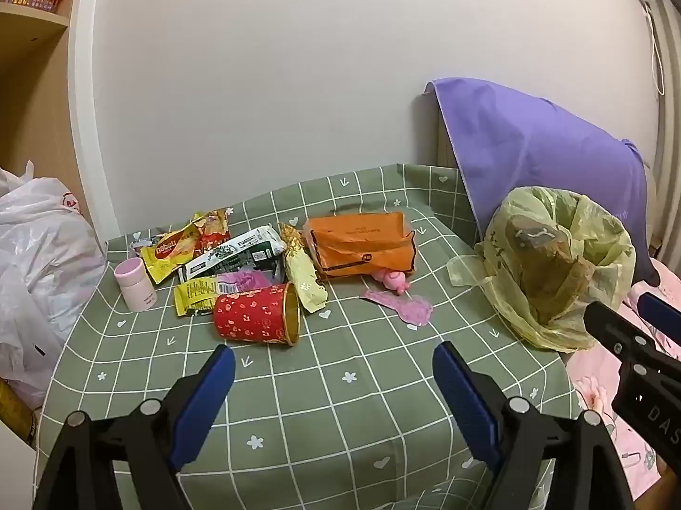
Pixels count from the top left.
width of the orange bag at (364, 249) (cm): 14
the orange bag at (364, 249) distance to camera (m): 0.37
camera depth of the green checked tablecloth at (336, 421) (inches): 9
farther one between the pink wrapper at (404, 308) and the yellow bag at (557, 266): pink wrapper
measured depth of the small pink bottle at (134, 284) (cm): 34
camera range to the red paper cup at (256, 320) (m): 0.28
